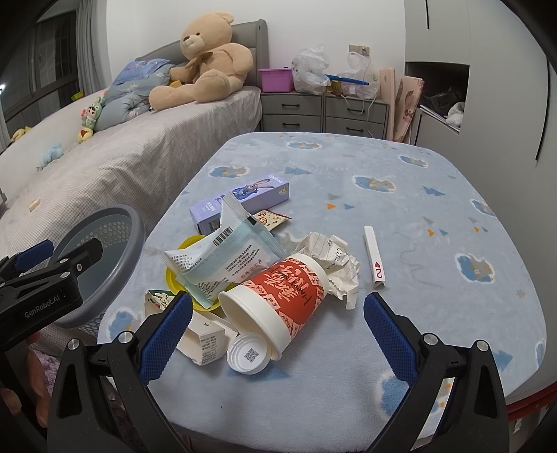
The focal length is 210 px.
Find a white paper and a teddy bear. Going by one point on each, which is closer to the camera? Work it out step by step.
White paper: at (329, 250), depth ≈ 20.3 cm
Teddy bear: at (219, 65), depth ≈ 110.2 cm
Compare the depths: 20.3 < 110.2
Closer: white paper
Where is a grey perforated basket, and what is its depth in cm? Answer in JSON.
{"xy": [117, 225], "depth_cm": 36.2}
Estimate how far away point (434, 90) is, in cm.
90.6
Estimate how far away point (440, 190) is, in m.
0.366
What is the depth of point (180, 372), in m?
0.158
